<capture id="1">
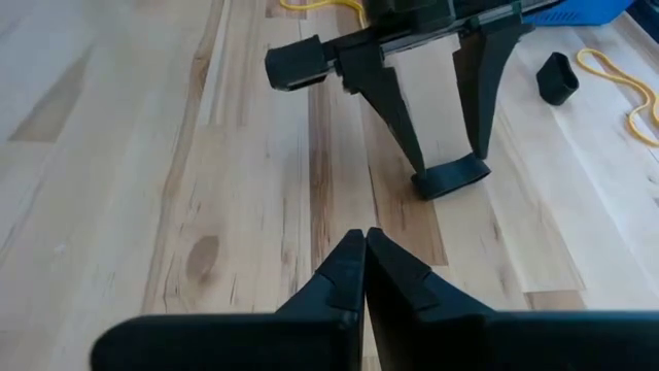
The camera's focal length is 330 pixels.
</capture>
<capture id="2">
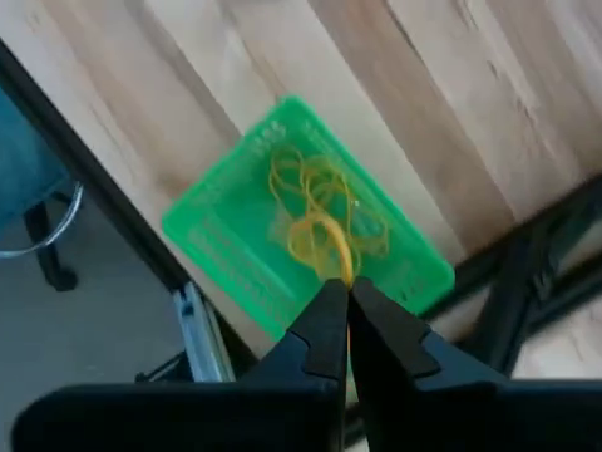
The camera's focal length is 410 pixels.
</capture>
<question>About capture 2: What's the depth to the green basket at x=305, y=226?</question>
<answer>0.298 meters</answer>
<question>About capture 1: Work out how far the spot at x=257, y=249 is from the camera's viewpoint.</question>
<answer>0.208 meters</answer>
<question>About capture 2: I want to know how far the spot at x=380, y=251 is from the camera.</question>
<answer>0.301 meters</answer>
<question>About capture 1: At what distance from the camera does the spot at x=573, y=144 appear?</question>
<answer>0.284 meters</answer>
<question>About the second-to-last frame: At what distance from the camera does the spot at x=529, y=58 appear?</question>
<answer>0.348 meters</answer>
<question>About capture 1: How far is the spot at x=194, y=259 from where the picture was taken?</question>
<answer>0.201 meters</answer>
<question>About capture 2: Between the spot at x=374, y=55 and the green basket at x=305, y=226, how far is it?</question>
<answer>0.127 meters</answer>
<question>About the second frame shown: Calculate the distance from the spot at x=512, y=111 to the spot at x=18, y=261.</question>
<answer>1.351 meters</answer>
